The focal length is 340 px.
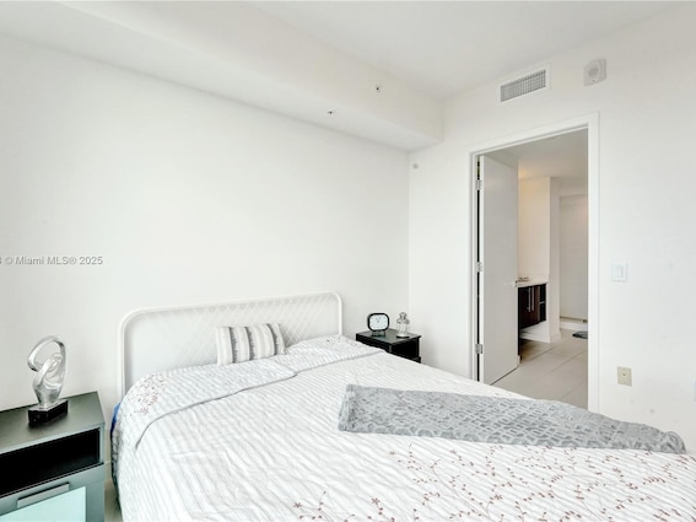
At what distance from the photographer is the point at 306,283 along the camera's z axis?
111 inches

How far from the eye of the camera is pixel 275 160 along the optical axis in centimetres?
261

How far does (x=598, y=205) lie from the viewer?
2412mm

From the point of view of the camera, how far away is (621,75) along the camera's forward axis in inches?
91.4

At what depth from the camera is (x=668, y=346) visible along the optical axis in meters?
2.17

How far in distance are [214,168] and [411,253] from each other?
2163mm

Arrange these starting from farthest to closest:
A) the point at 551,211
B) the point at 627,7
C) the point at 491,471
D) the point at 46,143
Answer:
1. the point at 551,211
2. the point at 627,7
3. the point at 46,143
4. the point at 491,471

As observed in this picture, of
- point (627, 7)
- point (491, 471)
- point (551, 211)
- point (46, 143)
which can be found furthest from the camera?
point (551, 211)

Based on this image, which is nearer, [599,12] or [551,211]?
[599,12]

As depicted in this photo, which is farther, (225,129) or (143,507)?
(225,129)

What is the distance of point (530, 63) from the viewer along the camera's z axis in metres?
2.72

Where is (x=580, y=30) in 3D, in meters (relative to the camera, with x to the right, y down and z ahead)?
(1.53, -1.53, 2.33)

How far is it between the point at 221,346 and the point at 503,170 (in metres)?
3.17

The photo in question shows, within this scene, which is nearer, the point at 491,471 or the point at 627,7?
the point at 491,471

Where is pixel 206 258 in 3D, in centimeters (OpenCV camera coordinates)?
(-95, -2, 228)

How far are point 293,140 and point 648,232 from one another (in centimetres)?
249

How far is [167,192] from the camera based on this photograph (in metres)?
2.10

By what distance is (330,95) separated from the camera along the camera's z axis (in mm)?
2407

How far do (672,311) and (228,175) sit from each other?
9.65ft

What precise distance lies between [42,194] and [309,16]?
5.96ft

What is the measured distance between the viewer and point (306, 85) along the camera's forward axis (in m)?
2.27

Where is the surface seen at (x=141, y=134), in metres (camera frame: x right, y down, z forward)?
(-1.23, -0.75, 2.01)

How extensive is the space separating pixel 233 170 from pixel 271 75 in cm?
67
